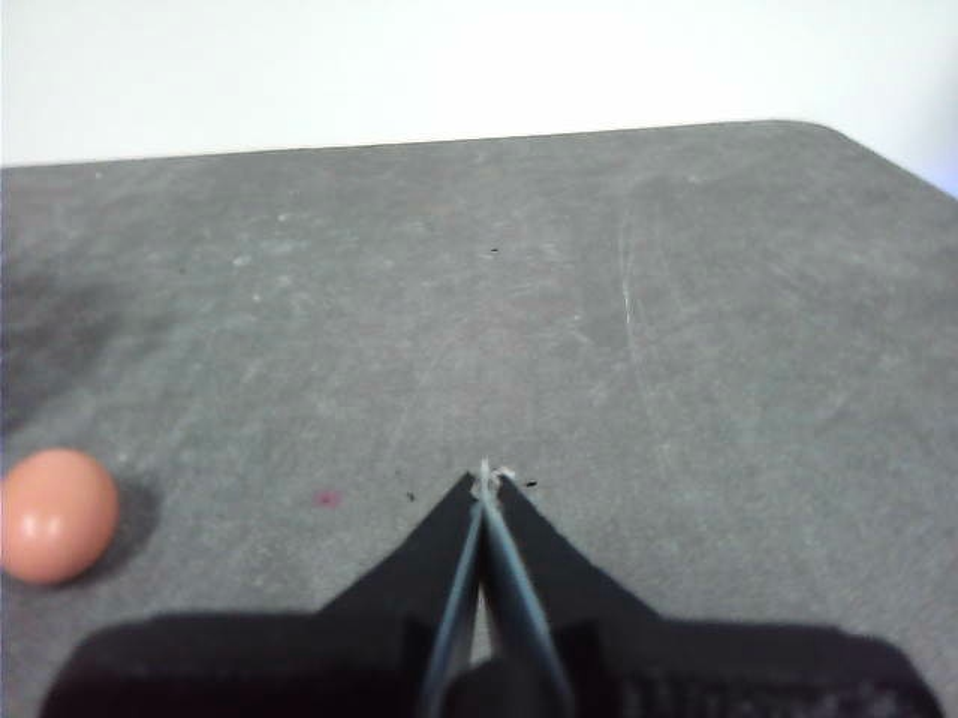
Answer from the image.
How much do I need to move up or down, in my own frame, to center the gripper on the egg @ x=56, y=516?

Down 72 mm

hmm, the egg @ x=56, y=516... left of my hand or right?

Left

